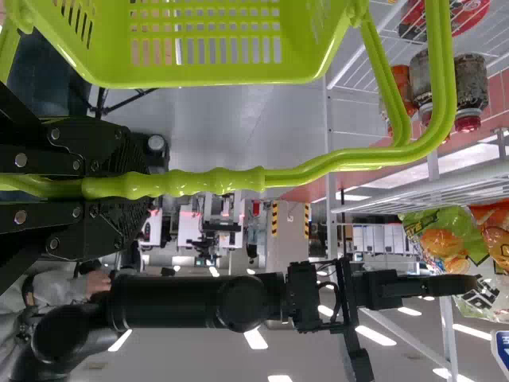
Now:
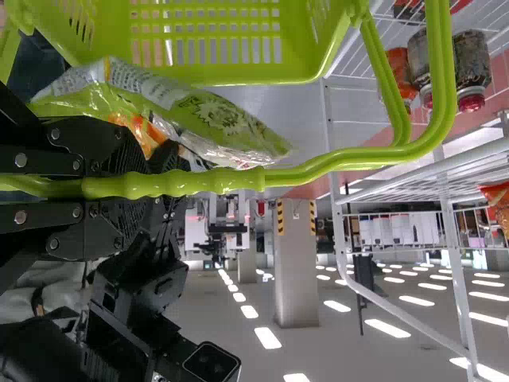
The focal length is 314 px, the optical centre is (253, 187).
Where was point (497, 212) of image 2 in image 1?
[483, 231]
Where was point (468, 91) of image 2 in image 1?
[465, 112]
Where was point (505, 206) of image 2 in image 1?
[491, 226]
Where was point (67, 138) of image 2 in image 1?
on the gripper
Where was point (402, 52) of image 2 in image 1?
[404, 69]
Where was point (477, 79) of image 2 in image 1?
[475, 101]
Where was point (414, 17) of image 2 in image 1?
[418, 37]
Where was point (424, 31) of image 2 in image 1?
[427, 51]
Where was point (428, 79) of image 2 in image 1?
[427, 99]
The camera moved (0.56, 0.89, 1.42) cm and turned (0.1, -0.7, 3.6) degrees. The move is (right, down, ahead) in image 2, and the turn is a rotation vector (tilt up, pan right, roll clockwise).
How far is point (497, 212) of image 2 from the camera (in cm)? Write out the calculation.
In image 1: (483, 231)
Lens distortion: small
Corrected for the turn = (483, 231) rotated by (-0.1, 0.7, -3.6) degrees = (491, 217)
Shift in x = 491 - 497 = -6 px, too small to triangulate
Estimated depth ≈ 44.4 cm
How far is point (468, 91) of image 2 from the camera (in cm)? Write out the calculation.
In image 1: (465, 112)
Lens distortion: small
Corrected for the turn = (465, 112) rotated by (-0.1, 0.7, -3.6) degrees = (465, 99)
Shift in y = 99 - 91 = 8 px, too small to triangulate
Estimated depth ≈ 52.3 cm
